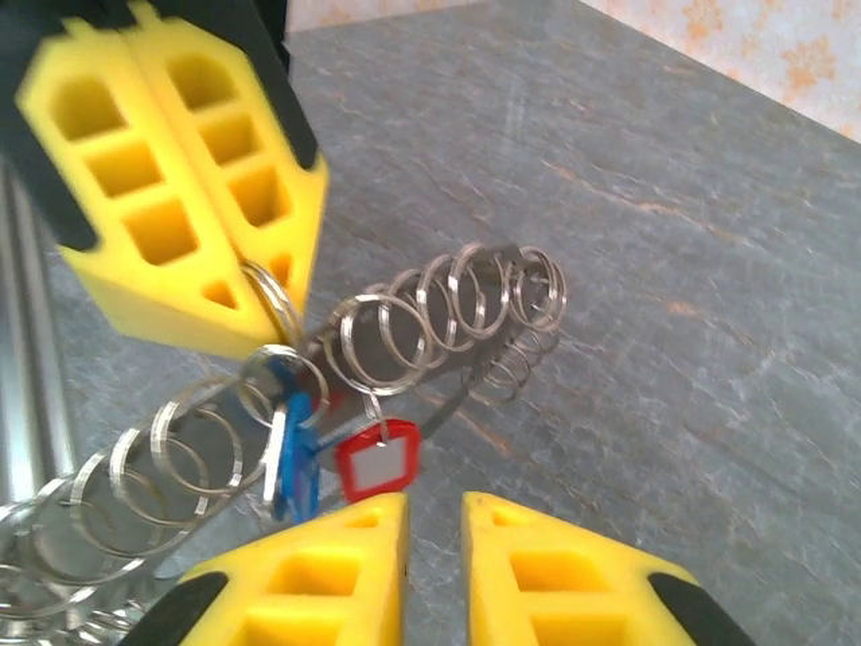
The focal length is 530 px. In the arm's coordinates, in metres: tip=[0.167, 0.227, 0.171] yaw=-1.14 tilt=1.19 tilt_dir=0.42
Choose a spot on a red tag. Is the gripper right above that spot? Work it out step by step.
Red tag: pixel (377, 460)
Spot straight below the gripper: below the image
Error right in the image ≈ -0.015 m
Error up in the image ≈ 0.025 m
Image right, in the arm's axes = (cos(yaw), sin(yaw)) = (cos(-1.14), sin(-1.14)) = (0.418, -0.909)
Image up, in the arm's axes = (-sin(yaw), cos(yaw)) = (0.909, 0.418)
Move = error right × image right + error up × image up = -0.015 × (0.418, -0.909) + 0.025 × (0.909, 0.418) = (0.016, 0.024) m
New position = tip + move = (0.167, 0.227) + (0.016, 0.024) = (0.183, 0.251) m
Length of the move = √(0.016² + 0.024²) = 0.029 m
Lined up (within 0.02 m)? 0.029 ≥ 0.02, so no
